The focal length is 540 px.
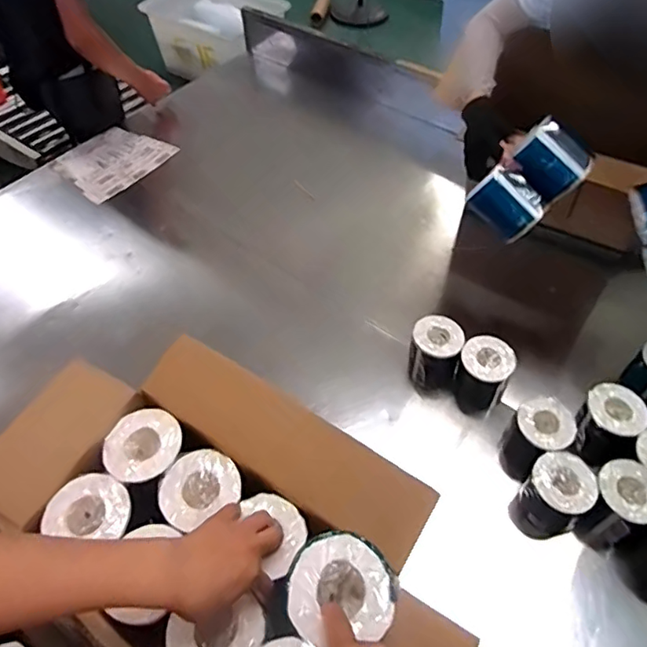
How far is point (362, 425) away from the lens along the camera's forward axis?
1036mm

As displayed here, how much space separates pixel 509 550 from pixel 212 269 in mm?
945

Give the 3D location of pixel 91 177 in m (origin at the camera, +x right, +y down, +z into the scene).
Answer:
(-0.644, -0.412, 1.474)

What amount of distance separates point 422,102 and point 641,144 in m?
0.680

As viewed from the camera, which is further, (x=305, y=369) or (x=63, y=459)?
(x=305, y=369)

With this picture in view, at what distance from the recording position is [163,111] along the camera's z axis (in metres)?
1.646

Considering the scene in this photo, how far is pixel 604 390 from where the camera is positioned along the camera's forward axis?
91.9cm

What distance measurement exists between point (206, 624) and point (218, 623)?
0.012m

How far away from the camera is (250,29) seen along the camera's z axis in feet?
5.733

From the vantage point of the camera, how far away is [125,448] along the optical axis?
2.272 ft

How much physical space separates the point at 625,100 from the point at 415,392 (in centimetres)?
67.9

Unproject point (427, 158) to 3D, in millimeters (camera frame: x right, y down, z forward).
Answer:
(309, -495, 1549)

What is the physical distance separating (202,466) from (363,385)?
50.0 centimetres

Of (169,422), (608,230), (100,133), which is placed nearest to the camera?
(169,422)

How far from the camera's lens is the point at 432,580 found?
100.5cm

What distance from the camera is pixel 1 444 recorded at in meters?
0.718

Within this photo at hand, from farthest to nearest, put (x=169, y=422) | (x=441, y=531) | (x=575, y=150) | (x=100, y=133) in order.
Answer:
(x=100, y=133) > (x=441, y=531) > (x=575, y=150) > (x=169, y=422)

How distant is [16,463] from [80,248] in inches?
28.33

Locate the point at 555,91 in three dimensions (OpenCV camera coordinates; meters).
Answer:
(0.462, -0.464, 1.020)

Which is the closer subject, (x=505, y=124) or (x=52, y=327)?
(x=505, y=124)

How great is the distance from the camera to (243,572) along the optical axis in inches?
20.85

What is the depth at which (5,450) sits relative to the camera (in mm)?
720

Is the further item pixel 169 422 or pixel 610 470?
pixel 610 470
